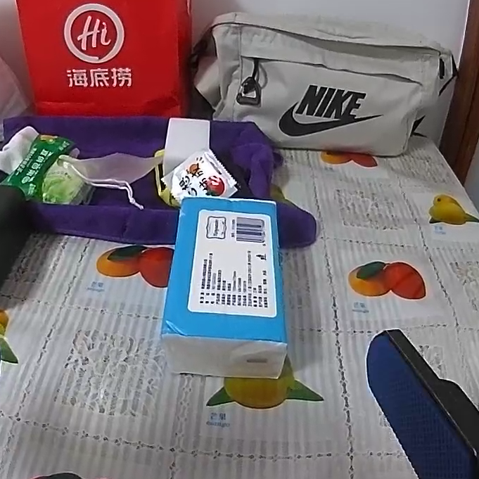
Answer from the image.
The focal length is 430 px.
Question: Which way should the gripper drift, left or right, to steer clear of the purple towel near [104, 224]?
Answer: Right.

Question: Which of the blue tissue pack near [232, 277] or the green packet near [34, 167] would a wiper moving downward from the image's top border reach sooner?
Answer: The green packet.

Question: Reading the picture like a line of English text, which of the green packet near [34, 167] or the snack packet near [200, 178] would you reach last?
Answer: The snack packet.

